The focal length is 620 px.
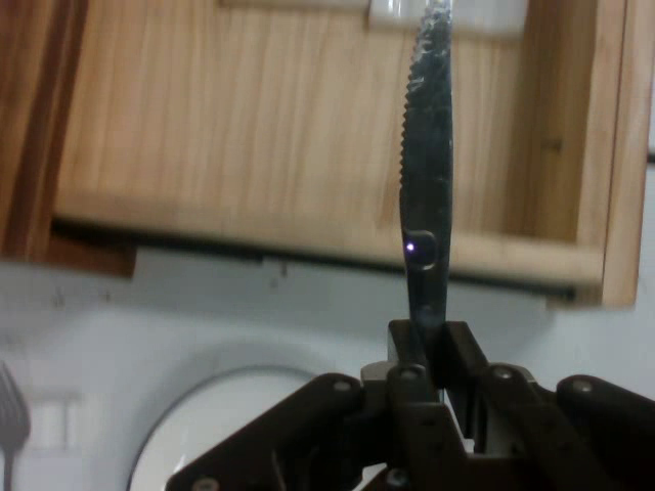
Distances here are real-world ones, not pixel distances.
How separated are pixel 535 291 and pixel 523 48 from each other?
174mm

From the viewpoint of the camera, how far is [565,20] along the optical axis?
0.411 meters

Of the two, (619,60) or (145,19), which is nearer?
(619,60)

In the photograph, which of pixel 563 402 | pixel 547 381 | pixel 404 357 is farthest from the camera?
pixel 547 381

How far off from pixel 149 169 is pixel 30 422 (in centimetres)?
19.4

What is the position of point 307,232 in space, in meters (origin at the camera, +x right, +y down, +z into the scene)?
(-0.011, -0.007, 0.343)

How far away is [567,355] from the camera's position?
0.411m

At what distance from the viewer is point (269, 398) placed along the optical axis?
41.6 centimetres

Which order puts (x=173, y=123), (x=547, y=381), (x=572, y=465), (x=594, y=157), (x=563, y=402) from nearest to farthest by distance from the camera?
1. (x=572, y=465)
2. (x=563, y=402)
3. (x=594, y=157)
4. (x=547, y=381)
5. (x=173, y=123)

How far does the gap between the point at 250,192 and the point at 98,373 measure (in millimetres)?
164

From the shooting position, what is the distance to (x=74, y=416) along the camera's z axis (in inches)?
16.91

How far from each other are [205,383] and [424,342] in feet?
0.903

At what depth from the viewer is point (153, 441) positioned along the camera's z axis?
40.8cm

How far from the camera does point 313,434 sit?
0.389 feet

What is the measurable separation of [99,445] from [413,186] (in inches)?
13.65

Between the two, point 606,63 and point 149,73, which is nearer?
point 606,63

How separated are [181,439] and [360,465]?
1.008 ft

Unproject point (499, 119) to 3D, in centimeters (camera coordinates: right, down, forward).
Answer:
(11.9, -8.8, 43.3)

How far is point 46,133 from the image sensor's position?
34.5cm

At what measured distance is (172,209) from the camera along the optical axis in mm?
351

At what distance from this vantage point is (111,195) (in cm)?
35.4

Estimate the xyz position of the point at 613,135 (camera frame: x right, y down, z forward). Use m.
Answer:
(0.153, -0.059, 0.336)

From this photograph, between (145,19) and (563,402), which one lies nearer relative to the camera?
(563,402)
